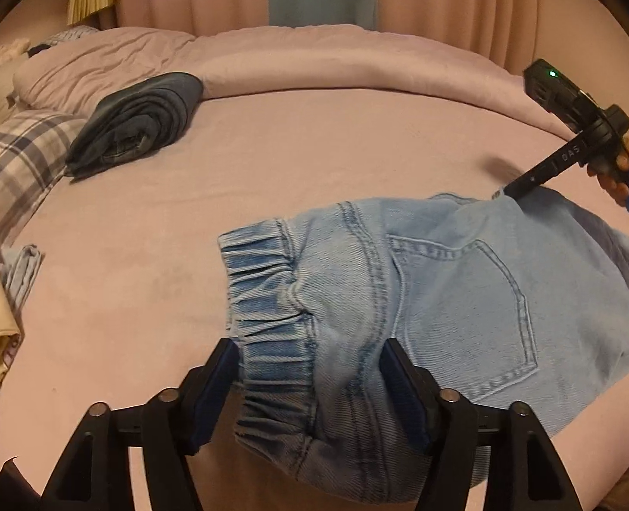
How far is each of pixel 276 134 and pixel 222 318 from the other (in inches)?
9.84

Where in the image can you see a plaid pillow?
[4, 169]

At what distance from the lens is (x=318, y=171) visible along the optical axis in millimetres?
251

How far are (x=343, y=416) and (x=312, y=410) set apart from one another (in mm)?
12

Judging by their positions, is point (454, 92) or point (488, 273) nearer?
point (488, 273)

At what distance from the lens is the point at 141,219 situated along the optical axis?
0.209 meters

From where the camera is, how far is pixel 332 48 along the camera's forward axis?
1.355ft

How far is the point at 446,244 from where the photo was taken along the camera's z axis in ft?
0.507

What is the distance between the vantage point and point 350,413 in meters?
0.089

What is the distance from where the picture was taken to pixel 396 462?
74 mm

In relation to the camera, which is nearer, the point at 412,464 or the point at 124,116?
the point at 412,464

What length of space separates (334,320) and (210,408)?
58mm

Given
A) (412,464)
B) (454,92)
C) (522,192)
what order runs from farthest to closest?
1. (454,92)
2. (522,192)
3. (412,464)

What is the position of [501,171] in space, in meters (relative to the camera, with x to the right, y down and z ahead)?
(0.248, -0.115, 0.277)

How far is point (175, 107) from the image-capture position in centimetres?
29.5

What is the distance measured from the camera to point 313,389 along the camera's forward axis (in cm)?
9.5

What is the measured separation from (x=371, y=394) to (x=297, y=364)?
1.24 inches

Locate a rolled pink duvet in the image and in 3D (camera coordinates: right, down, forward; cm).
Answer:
(332, 66), at (3.5, -36.1, 41.1)

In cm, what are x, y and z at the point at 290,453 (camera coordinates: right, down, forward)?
(-0.9, 7.9, 8.4)
